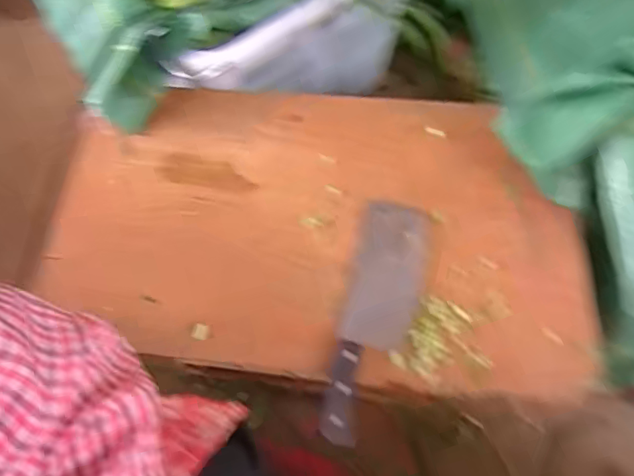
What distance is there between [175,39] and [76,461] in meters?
0.495

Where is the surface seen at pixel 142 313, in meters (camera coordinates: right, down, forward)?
(-0.191, 0.082, 0.519)

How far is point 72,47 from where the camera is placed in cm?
63.3

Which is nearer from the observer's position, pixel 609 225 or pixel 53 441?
pixel 53 441

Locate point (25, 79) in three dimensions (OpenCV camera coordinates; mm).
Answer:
(-740, -402, 1178)

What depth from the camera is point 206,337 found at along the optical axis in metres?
0.510

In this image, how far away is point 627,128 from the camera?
533 millimetres

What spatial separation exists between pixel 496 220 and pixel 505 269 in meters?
0.065

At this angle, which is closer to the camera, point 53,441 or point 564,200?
point 53,441

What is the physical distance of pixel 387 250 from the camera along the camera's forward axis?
0.553 metres

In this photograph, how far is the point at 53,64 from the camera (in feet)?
3.723

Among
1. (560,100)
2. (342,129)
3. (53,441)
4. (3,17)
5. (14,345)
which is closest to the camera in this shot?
(14,345)

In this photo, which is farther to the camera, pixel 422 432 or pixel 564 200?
pixel 422 432

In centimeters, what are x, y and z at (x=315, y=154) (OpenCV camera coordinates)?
(-0.3, -10.5, 61.0)

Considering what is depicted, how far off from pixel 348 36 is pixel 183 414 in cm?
58.5

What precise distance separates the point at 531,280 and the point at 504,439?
12.16 inches

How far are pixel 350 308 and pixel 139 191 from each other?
0.292 meters

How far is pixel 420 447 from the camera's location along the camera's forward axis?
2.385ft

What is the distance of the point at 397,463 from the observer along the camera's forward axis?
0.724 metres

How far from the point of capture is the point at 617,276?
569 mm

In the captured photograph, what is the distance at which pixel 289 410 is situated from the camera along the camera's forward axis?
2.412 ft

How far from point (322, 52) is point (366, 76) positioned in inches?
6.47

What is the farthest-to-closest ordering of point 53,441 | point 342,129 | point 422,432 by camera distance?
1. point 422,432
2. point 342,129
3. point 53,441
